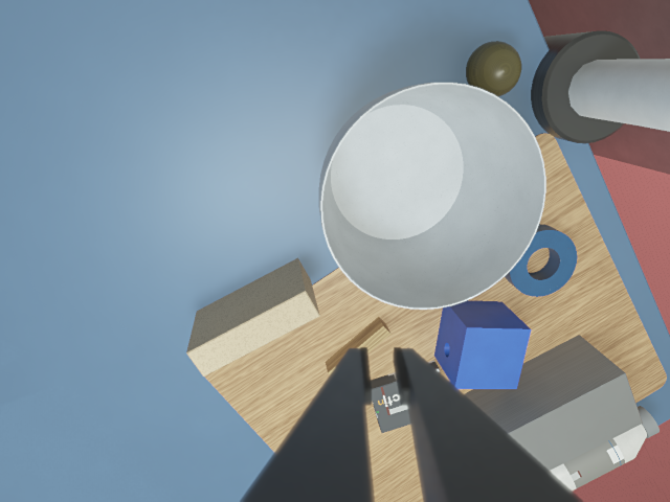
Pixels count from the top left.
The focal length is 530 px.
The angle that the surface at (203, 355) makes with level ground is 0°.
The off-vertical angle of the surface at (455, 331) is 0°.
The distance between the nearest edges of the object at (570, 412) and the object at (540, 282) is 72 mm.
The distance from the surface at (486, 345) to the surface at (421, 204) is 136 mm.
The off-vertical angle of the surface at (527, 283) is 89°.
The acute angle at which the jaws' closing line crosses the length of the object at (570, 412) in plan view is 26°.
